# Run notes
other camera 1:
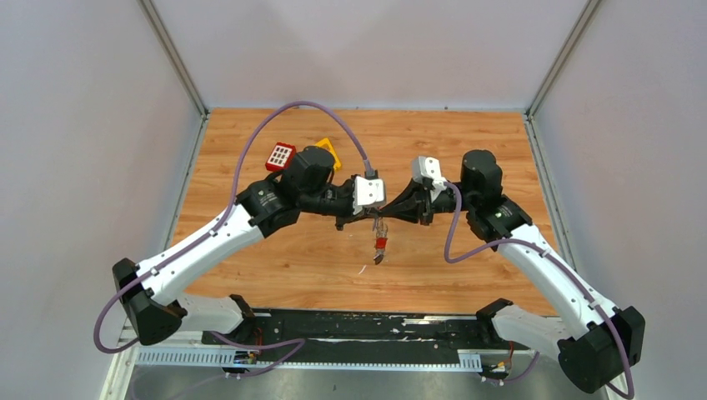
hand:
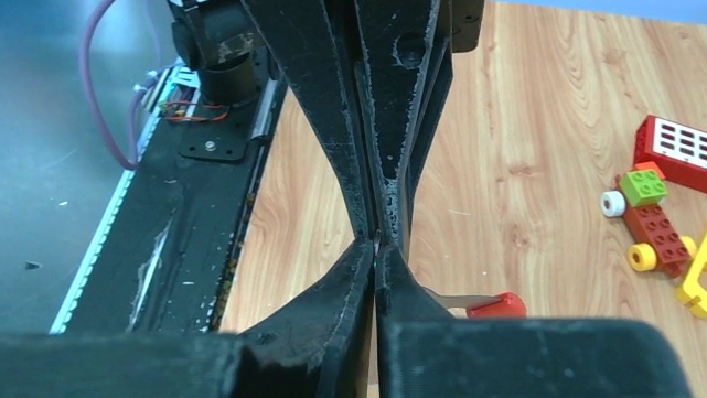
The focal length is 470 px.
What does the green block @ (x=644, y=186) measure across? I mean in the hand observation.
40 mm

